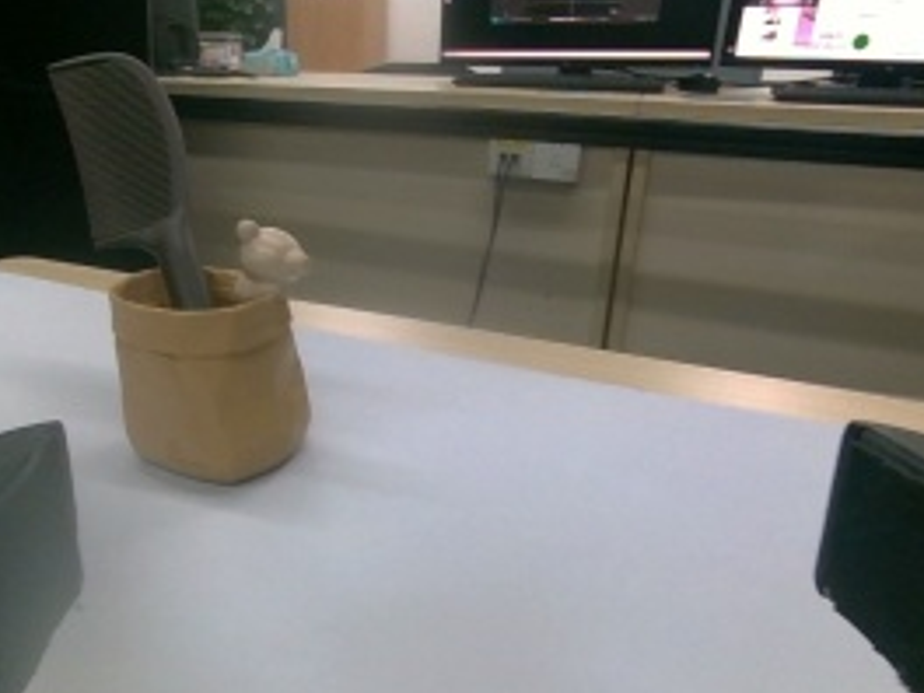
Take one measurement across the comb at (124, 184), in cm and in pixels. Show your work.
Physical size ≈ 4.7 cm
Endpoints: (84, 196), (182, 169)
Apparent size = √((182 − 84)² + (196 − 169)²) = 102 px
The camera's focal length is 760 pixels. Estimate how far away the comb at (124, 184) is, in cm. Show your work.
Distance from the camera = focal length × physical size ÷ apparent size = 760 × 4.7 ÷ 102 = 35.0 cm
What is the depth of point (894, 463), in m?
0.076
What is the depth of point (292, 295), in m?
1.831
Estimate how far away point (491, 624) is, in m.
0.253
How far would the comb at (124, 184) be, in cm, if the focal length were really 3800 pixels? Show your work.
Distance from the camera = focal length × physical size ÷ apparent size = 3800 × 4.7 ÷ 102 = 175.1 cm
